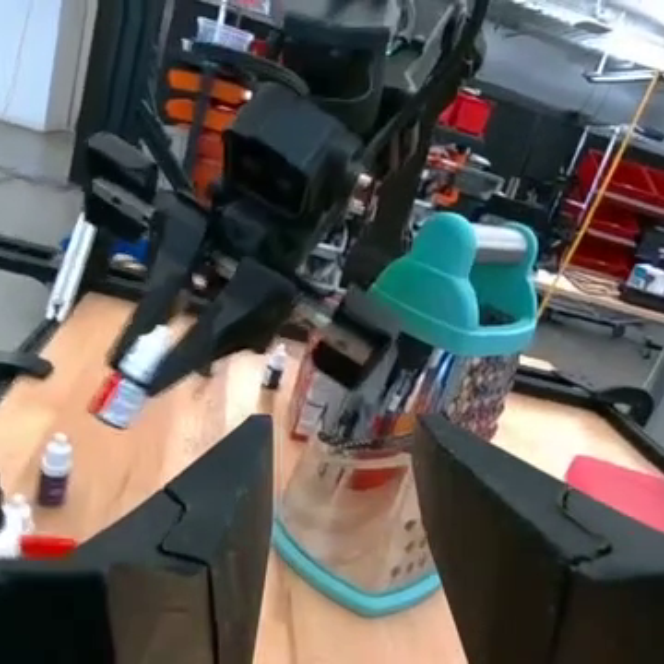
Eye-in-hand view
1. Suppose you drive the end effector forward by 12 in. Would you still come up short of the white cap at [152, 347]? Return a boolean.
false
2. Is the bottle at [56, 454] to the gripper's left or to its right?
left
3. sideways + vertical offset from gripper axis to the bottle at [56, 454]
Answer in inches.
left 6.1 in; down 5.8 in
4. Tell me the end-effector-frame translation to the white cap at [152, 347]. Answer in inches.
left 2.7 in; down 1.7 in; forward 6.0 in
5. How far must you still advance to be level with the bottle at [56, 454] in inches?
9.0 in
